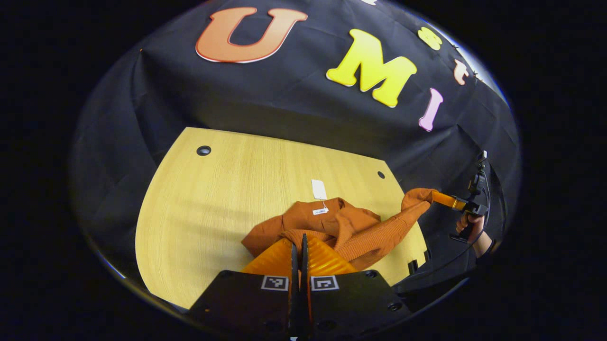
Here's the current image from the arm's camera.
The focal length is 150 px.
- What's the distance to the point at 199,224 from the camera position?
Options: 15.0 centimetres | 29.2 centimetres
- 29.2 centimetres
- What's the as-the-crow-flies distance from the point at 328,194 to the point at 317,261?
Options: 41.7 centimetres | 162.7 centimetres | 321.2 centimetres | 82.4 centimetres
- 41.7 centimetres
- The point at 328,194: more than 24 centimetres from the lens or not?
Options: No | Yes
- Yes
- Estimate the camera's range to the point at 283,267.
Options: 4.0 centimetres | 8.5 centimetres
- 8.5 centimetres
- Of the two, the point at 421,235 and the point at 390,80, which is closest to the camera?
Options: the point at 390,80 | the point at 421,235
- the point at 390,80
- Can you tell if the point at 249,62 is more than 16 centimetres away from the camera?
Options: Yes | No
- Yes
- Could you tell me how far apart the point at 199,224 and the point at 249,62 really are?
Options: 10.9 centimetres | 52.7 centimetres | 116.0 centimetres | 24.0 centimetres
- 52.7 centimetres
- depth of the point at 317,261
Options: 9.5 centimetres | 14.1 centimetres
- 9.5 centimetres
